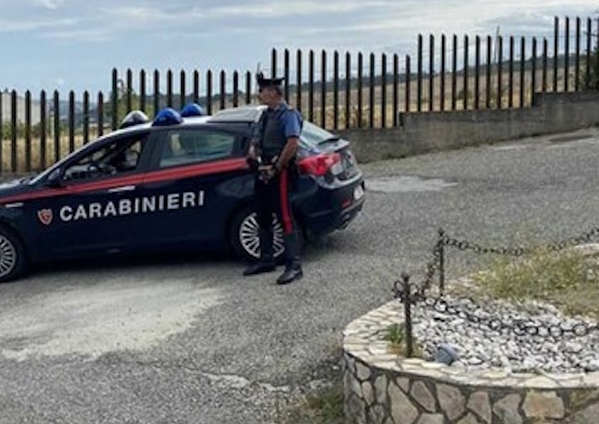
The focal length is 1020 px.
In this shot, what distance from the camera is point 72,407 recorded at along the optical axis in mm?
6201

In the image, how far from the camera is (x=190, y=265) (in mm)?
10025

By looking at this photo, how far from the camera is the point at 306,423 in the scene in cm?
560

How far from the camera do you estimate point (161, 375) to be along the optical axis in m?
6.66

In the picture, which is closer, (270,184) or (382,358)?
(382,358)

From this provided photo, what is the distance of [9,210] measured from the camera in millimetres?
10052

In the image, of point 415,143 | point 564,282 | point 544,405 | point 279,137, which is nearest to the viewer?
point 544,405

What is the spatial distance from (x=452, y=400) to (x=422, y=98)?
43.3ft

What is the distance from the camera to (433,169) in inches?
606

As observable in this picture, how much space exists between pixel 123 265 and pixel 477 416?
6059 mm

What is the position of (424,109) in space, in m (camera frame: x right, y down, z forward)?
(2.20, -1.81, 17.84)

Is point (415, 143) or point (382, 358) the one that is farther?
point (415, 143)

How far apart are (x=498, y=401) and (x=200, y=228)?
205 inches

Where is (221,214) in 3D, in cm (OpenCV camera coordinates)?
(-74, 2, 960)

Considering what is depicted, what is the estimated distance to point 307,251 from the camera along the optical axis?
9970mm

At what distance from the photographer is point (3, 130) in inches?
608

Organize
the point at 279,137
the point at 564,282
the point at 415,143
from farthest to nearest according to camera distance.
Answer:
the point at 415,143
the point at 279,137
the point at 564,282

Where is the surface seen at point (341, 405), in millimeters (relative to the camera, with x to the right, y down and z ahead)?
(234, 1081, 5741)

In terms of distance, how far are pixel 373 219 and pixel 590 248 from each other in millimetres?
3582

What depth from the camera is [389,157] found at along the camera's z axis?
1718cm

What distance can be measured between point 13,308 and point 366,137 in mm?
8989

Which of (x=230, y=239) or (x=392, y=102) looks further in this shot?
(x=392, y=102)

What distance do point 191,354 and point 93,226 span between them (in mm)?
3251
